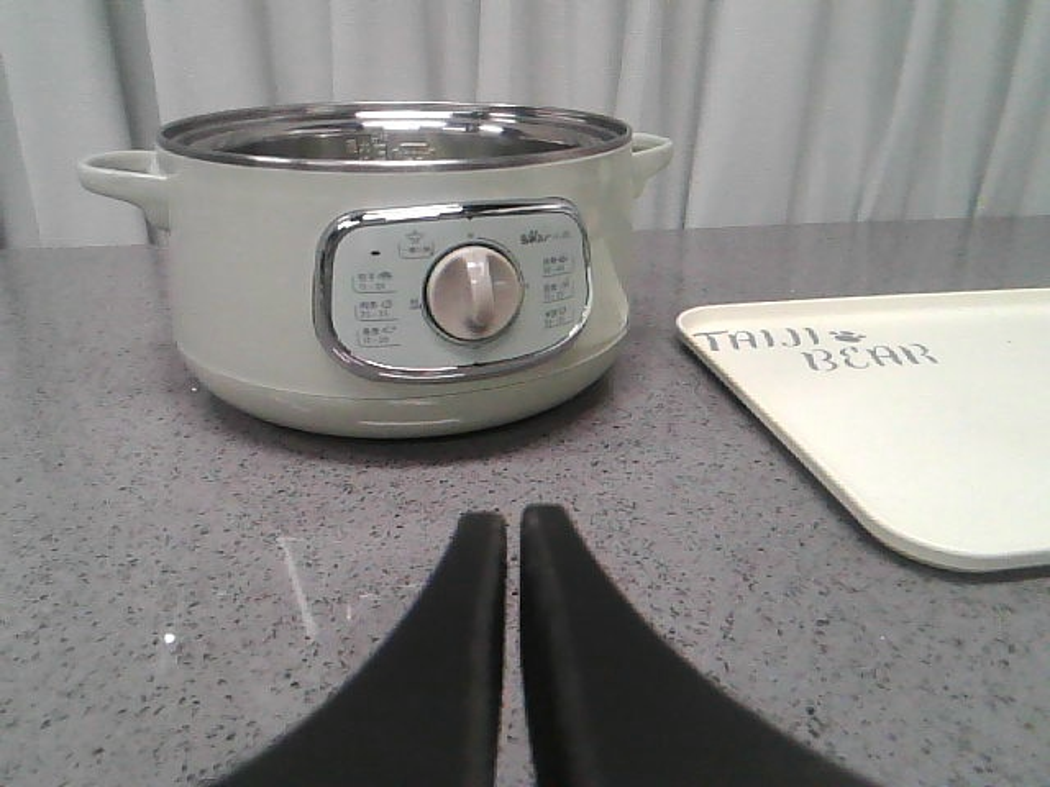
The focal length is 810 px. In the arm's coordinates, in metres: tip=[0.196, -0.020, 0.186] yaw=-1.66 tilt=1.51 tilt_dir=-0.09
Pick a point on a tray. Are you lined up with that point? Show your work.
Tray: at (909, 400)
Spot straight below the gripper: below the picture
Gap right in the picture ≈ 0.216 m
Gap up in the picture ≈ 0.278 m
Picture right, in the arm's axes = (cos(yaw), sin(yaw)) = (cos(-1.66), sin(-1.66)) = (-0.089, -0.996)
Picture up, in the arm's axes = (-sin(yaw), cos(yaw)) = (0.996, -0.089)
Move = gap right * picture right + gap up * picture up = 0.216 * (-0.089, -0.996) + 0.278 * (0.996, -0.089) = (0.258, -0.240) m
Target = tip + move = (0.196, -0.020) + (0.258, -0.240) = (0.454, -0.260) m
Length of the move = sqrt(0.258^2 + (-0.240)^2) = 0.352 m
Lined up (within 0.02 m)? 0.352 >= 0.02, so no
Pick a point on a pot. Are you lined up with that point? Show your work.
Pot: at (396, 269)
Spot straight below the gripper: below the picture
Gap right in the picture ≈ -0.042 m
Gap up in the picture ≈ 0.212 m
Picture right, in the arm's axes = (cos(yaw), sin(yaw)) = (cos(-1.66), sin(-1.66)) = (-0.089, -0.996)
Picture up, in the arm's axes = (-sin(yaw), cos(yaw)) = (0.996, -0.089)
Move = gap right * picture right + gap up * picture up = -0.042 * (-0.089, -0.996) + 0.212 * (0.996, -0.089) = (0.215, 0.023) m
Target = tip + move = (0.196, -0.020) + (0.215, 0.023) = (0.411, 0.003) m
Length of the move = sqrt(0.215^2 + 0.023^2) = 0.216 m
Lined up (within 0.02 m)? 0.216 >= 0.02, so no
